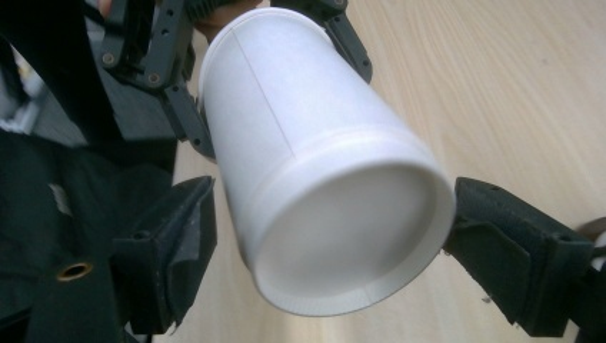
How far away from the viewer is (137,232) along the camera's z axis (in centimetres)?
6.2

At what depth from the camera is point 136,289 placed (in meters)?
0.06

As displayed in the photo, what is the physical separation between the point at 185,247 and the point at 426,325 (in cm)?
20.1

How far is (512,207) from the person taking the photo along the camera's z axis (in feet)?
0.24

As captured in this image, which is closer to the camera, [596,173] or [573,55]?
[596,173]

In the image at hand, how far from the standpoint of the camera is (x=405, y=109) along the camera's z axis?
0.30 metres

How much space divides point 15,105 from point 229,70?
1275 mm

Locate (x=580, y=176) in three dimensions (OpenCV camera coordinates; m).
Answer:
(0.250, 0.005, 0.277)

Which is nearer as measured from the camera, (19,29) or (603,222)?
(603,222)

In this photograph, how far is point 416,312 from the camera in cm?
21.4

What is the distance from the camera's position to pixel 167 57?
0.471 ft

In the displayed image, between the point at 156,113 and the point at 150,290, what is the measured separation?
1.11 m

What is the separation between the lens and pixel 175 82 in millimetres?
148

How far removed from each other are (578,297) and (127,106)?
121.4 centimetres

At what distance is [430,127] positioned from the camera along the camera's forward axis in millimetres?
293

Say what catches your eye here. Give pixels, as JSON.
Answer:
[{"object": "cup", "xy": [322, 199]}]

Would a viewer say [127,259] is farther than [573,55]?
No

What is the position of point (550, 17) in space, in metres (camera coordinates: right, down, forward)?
(0.309, -0.191, 0.384)
